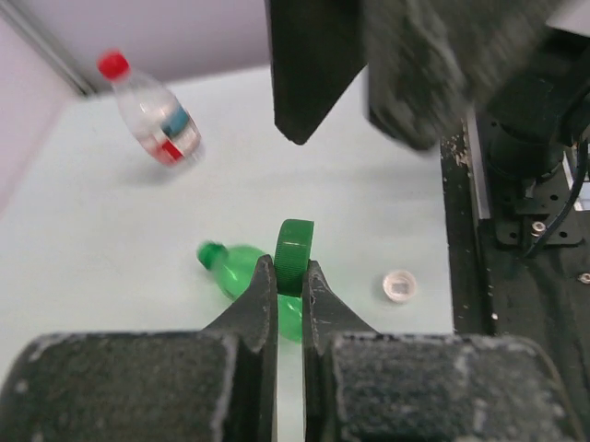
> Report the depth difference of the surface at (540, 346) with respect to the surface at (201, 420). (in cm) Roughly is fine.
26 cm
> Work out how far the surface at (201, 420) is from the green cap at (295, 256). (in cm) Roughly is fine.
10 cm
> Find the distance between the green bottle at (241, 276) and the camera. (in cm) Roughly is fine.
35 cm
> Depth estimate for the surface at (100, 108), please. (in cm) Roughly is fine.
68 cm
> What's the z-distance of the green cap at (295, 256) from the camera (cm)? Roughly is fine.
13 cm
